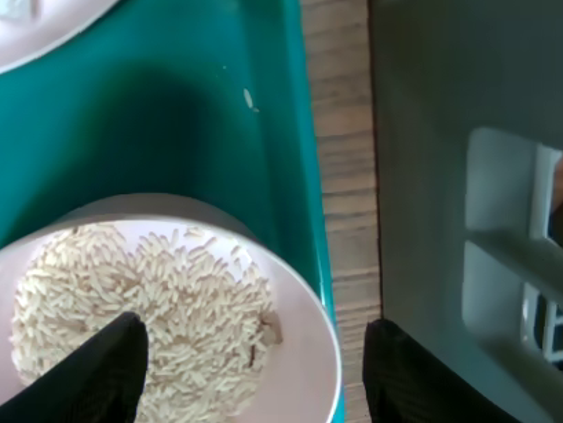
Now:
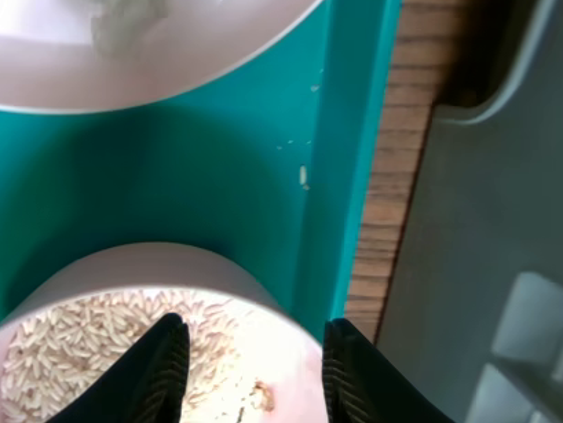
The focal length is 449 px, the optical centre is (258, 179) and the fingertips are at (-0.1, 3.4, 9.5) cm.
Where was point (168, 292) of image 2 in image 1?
[147, 244]
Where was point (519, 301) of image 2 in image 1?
[477, 160]
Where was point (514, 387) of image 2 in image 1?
[497, 261]
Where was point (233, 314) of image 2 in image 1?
[219, 254]
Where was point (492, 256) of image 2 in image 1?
[447, 126]
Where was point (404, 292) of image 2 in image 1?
[390, 198]
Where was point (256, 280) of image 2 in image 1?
[235, 218]
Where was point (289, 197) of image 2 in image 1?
[242, 120]
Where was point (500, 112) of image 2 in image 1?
out of view
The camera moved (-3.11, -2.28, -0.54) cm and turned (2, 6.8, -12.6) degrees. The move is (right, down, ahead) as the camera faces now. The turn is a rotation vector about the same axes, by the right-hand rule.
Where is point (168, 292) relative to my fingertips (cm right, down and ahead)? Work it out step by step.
In image 1: (147, 244)
Lens distortion: small
Corrected for the turn = (147, 244) rotated by (-2, -6.8, 12.6) degrees = (74, 230)
Parallax in x = 74 - 168 = -94 px
Pixels from centre = 74 - 258 = -184 px
Depth = (focal length * move right - pixels from centre * move ahead) / parallax = (449 * (-3.11) - (-184) * (-0.54)) / (-94) = (-1396.39 - 99.36) / (-94) = -1495.75 / (-94) = 15.9 cm
Right of the camera = (x - centre x) * depth / focal length = (168 - 258) * 15.9 / 449 = -3.2 cm
Down from the camera = (y - centre y) * depth / focal length = (292 - 179) * 15.9 / 449 = 4.0 cm
Offset = (right, down, depth) - fingertips = (-3.2, 4.0, 15.9) - (-0.1, 3.4, 9.5) = (-3.1, 0.6, 6.4) cm
If I closed now, would that point be between the fingertips? no
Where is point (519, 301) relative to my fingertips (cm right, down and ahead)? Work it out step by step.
In image 1: (477, 160)
Lens distortion: small
Corrected for the turn = (477, 160) rotated by (-2, -6.8, 12.6) degrees = (412, 216)
Parallax in x = 412 - 519 = -107 px
Pixels from centre = 412 - 258 = 154 px
Depth = (focal length * move right - pixels from centre * move ahead) / parallax = (449 * (-3.11) - 154 * (-0.54)) / (-107) = (-1396.39 - (-83.16)) / (-107) = -1313.23 / (-107) = 12.3 cm
Right of the camera ~ 7.3 cm
Down from the camera ~ 3.4 cm
Offset = (right, down, depth) - fingertips = (7.3, 3.4, 12.3) - (-0.1, 3.4, 9.5) = (7.4, 0.0, 2.8) cm
If I closed now, would that point be between the fingertips? no
